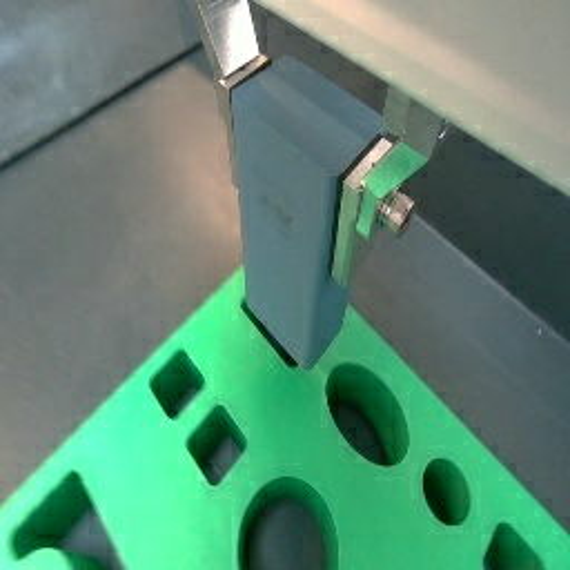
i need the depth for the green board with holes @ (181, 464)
19.8 centimetres
